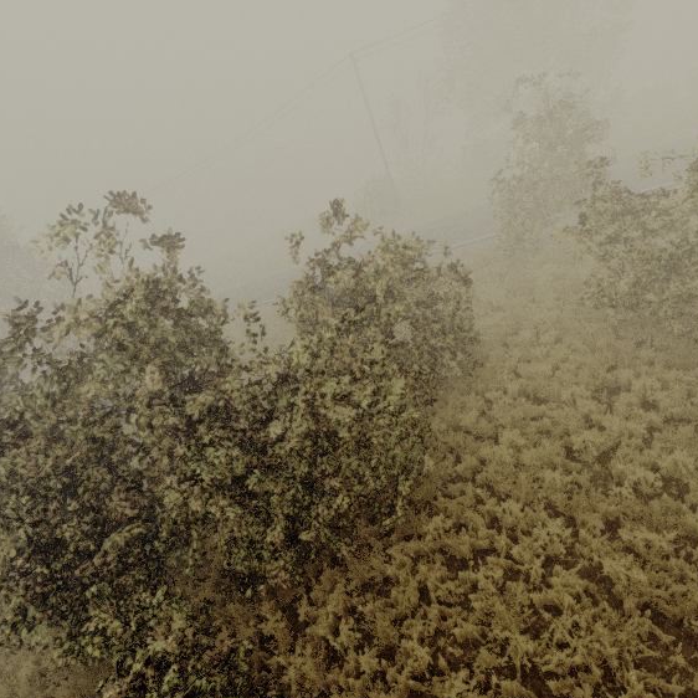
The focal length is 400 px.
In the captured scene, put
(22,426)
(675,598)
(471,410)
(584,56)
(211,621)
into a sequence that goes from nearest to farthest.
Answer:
(675,598)
(22,426)
(211,621)
(471,410)
(584,56)

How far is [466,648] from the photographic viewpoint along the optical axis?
5983 mm

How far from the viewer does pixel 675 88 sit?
3237 centimetres

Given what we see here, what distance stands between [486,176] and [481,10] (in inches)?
440

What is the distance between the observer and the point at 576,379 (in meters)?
9.31

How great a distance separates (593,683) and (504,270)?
14.0m

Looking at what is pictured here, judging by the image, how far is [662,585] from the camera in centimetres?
581

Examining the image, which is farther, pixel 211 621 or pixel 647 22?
pixel 647 22

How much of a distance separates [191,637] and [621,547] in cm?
649

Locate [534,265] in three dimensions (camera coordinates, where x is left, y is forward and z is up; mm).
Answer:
(-7191, 15830, 3254)

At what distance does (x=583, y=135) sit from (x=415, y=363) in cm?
1162

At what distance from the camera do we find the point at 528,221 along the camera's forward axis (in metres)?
15.7

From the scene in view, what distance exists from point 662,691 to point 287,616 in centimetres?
564

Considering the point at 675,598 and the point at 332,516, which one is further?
the point at 332,516

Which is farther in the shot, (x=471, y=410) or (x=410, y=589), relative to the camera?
(x=471, y=410)

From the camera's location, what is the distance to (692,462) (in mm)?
6870

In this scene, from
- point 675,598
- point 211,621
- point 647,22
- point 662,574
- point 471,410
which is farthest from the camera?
point 647,22

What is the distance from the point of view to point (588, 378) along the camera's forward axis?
9.17 metres

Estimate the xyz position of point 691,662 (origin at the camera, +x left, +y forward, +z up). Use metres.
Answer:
(-4.25, 5.03, -3.91)

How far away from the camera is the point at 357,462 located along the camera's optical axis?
7.51m

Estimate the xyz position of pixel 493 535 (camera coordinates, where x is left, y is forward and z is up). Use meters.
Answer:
(-2.61, 7.23, -3.39)

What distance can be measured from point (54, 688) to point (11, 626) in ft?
13.2
